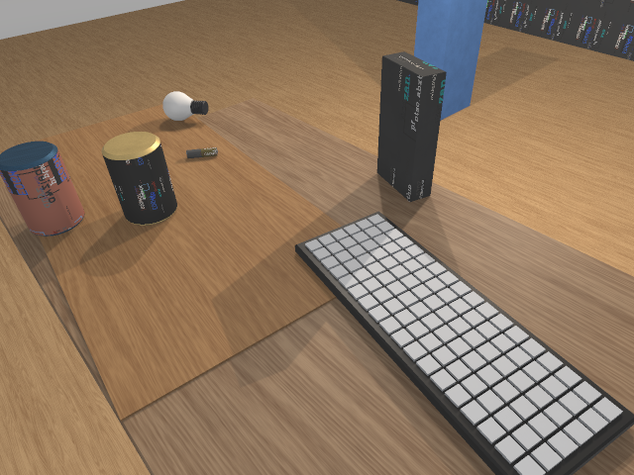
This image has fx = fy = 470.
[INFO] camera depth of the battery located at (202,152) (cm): 79.4
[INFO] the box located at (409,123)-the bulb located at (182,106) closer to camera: box
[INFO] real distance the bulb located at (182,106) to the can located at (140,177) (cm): 32.8
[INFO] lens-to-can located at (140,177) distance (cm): 60.8
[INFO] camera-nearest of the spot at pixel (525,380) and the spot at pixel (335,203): spot at pixel (525,380)
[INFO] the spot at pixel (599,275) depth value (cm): 54.9
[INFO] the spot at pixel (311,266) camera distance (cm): 56.6
